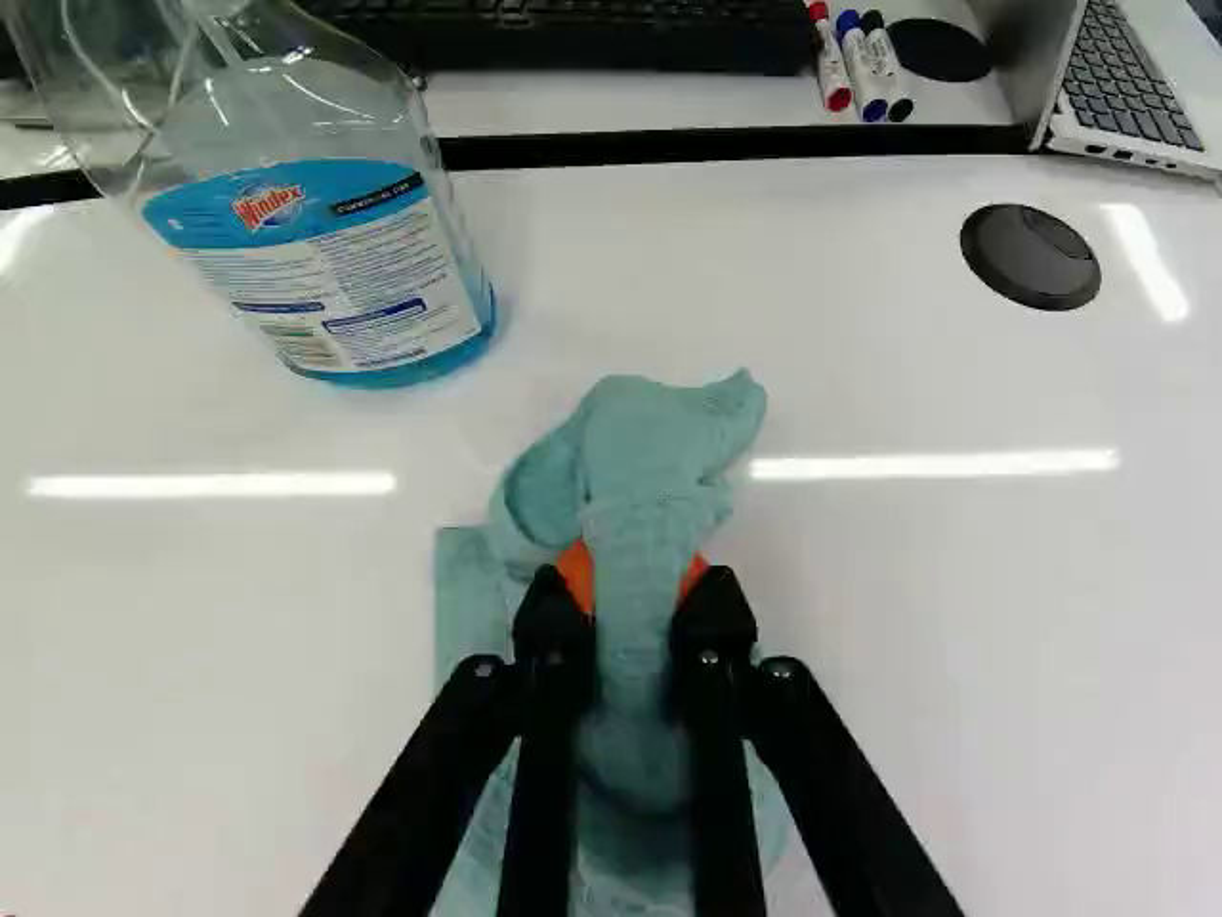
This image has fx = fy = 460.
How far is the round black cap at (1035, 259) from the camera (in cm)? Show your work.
True span ≈ 9.1 cm
Opposite edges: (965, 220), (1096, 294)
Apparent span = √((1096 - 965)² + (294 - 220)²) = 150 px
Depth = focal length × true span / apparent span = 460 × 9.1 / 150 = 27.9 cm
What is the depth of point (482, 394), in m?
0.24
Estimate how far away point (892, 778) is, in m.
0.18
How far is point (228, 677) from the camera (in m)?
0.19
